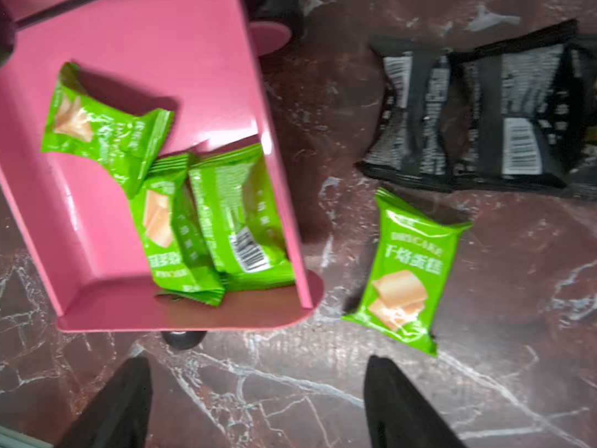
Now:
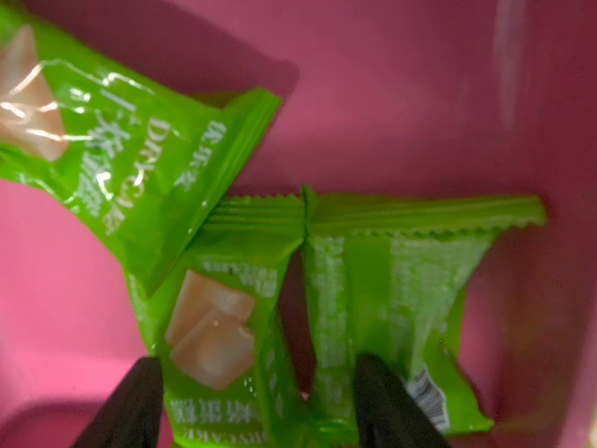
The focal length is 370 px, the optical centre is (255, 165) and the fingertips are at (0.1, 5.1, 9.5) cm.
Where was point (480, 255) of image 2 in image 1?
[249, 168]
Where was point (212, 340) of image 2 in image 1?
[160, 222]
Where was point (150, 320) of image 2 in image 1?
[136, 216]
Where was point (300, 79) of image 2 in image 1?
[183, 104]
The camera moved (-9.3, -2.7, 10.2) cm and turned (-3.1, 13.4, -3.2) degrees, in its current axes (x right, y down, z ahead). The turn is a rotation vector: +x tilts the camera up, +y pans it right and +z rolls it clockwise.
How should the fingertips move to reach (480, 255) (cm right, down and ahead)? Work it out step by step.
In image 1: (249, 168)
Lens distortion: small
With the camera's turn undone = (249, 168) rotated by (3.1, -13.4, 3.2) degrees = (161, 145)
Parallax in x = 161 - 480 = -319 px
Pixels from centre = 161 - 255 = -94 px
Depth = (focal length * move right - pixels from centre * move ahead) / parallax = (370 * (-9.3) - (-94) * 10.2) / (-319) = (-3441 - (-958.8)) / (-319) = -2482.2 / (-319) = 7.8 cm
Right of the camera = (x - centre x) * depth / focal length = (480 - 255) * 7.8 / 370 = 4.7 cm
Down from the camera = (y - centre y) * depth / focal length = (255 - 165) * 7.8 / 370 = 1.9 cm
From the fingertips = (right, down, depth) - fingertips = (4.7, 1.9, 7.8) - (0.1, 5.1, 9.5) = (4.6, -3.2, -1.7) cm
Between the fingers? no
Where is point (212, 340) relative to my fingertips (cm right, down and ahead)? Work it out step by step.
In image 1: (160, 222)
Lens distortion: small
With the camera's turn undone = (160, 222) rotated by (3.1, -13.4, 3.2) degrees = (58, 198)
Parallax in x = 58 - 212 = -154 px
Pixels from centre = 58 - 255 = -197 px
Depth = (focal length * move right - pixels from centre * move ahead) / parallax = (370 * (-9.3) - (-197) * 10.2) / (-154) = (-3441 - (-2009.4)) / (-154) = -1431.6 / (-154) = 9.3 cm
Right of the camera ~ -1.1 cm
Down from the camera ~ 4.1 cm
From the fingertips = (right, down, depth) - fingertips = (-1.1, 4.1, 9.3) - (0.1, 5.1, 9.5) = (-1.2, -1.0, -0.2) cm
Between the fingers? yes
